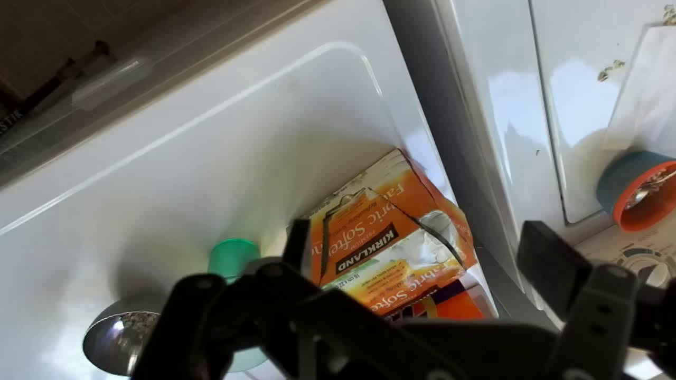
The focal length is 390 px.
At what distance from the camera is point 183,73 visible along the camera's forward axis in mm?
395

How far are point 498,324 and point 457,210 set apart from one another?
38.3 centimetres

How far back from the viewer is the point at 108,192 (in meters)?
0.425

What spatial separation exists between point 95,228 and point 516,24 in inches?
20.76

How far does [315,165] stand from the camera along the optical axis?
1.516 ft

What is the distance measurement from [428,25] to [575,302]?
41.7 centimetres

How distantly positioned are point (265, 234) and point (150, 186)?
0.148 meters

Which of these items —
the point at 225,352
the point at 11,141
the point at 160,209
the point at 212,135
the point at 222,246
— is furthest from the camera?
the point at 11,141

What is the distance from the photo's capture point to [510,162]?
52.8 centimetres

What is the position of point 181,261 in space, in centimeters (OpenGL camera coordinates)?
(-20.4, -9.0, -49.7)

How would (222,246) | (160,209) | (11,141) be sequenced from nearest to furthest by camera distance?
(160,209)
(222,246)
(11,141)

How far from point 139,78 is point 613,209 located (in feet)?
2.223

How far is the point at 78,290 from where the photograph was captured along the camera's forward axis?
488mm

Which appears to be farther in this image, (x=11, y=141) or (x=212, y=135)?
(x=11, y=141)

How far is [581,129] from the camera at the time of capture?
531 millimetres

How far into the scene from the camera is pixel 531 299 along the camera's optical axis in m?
0.701

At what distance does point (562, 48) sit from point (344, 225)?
33.1 centimetres

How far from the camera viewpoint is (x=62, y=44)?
1107 millimetres

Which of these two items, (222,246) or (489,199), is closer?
(222,246)

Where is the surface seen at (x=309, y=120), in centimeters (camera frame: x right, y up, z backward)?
(-3.5, 7.9, -43.0)

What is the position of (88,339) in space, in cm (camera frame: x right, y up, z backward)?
(-31.0, -18.2, -47.6)

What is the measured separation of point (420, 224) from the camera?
377 millimetres

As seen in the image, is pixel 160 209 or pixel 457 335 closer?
pixel 457 335
